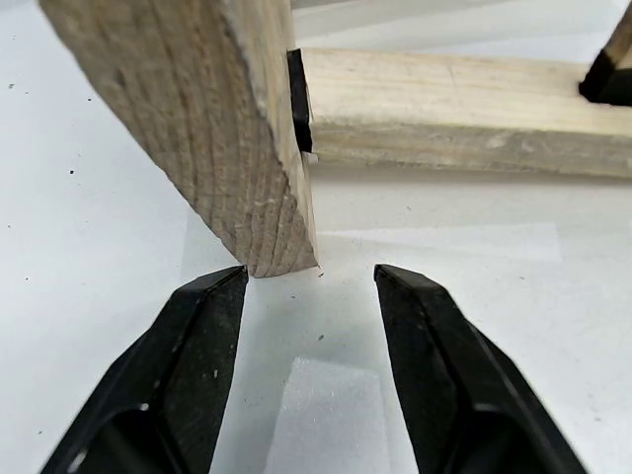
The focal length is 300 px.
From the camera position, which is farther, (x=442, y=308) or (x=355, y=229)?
(x=355, y=229)

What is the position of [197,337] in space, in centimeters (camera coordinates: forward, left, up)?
(6.4, 2.4, -1.7)

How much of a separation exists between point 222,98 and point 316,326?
0.078 m

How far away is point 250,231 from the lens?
0.082 m

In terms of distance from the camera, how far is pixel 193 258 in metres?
0.120

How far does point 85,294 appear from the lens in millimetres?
116

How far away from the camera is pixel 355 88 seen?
0.098 metres

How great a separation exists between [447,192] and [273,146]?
0.311ft

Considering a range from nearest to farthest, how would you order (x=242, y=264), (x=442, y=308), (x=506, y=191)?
(x=442, y=308) < (x=242, y=264) < (x=506, y=191)

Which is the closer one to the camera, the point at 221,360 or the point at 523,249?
the point at 221,360

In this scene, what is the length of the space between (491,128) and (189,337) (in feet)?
0.357

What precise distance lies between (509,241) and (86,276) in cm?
16.7

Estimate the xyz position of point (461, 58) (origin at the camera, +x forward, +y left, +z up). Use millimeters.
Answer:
(107, -53, 70)

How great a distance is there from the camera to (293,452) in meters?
0.092

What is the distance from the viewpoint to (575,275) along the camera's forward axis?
0.368 feet

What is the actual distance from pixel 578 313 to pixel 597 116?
7.0cm

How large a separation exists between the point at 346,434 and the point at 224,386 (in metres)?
0.042

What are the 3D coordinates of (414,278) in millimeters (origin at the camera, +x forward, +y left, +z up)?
(79, -27, -6)

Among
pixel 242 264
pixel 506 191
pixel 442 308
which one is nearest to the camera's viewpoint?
pixel 442 308

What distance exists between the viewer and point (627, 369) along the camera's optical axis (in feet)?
0.324

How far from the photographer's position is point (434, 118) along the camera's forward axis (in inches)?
3.81

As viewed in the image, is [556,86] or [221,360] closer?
[221,360]

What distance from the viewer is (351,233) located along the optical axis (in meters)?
0.123
